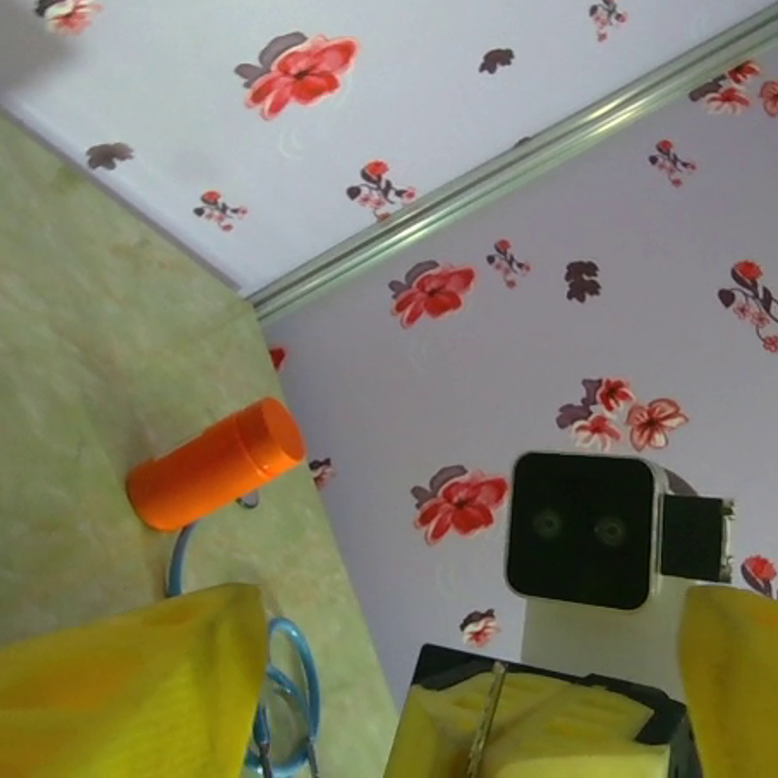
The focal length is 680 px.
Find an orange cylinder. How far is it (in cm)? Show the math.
Pixel: (255, 443)
Opposite edges: (137, 509), (296, 422)
Size in pixels = sqrt((296 - 137)**2 + (509 - 422)**2) = 181 px
Actual size ~ 11.8 cm
Depth = focal length * actual size / size in pixels = 680 * 11.8 / 181 = 44.3 cm
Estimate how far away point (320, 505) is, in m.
0.756
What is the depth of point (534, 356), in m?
0.829
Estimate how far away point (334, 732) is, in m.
0.543
